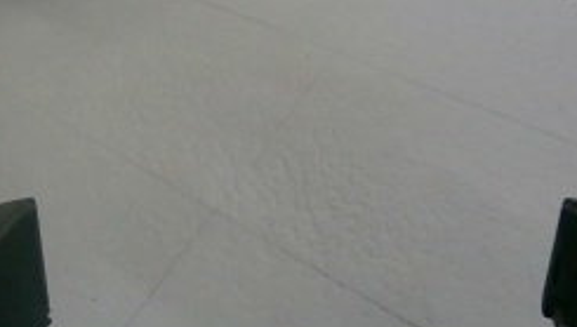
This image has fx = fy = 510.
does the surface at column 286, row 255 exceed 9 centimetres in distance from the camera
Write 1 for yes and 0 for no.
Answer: 1
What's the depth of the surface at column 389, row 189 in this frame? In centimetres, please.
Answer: 19.7
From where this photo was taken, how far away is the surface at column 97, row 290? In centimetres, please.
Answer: 18.2
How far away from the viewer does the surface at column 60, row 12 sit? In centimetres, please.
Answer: 26.3
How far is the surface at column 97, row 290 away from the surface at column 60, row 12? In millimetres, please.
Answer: 158
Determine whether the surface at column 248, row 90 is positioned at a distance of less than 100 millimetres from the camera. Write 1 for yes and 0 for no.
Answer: 0
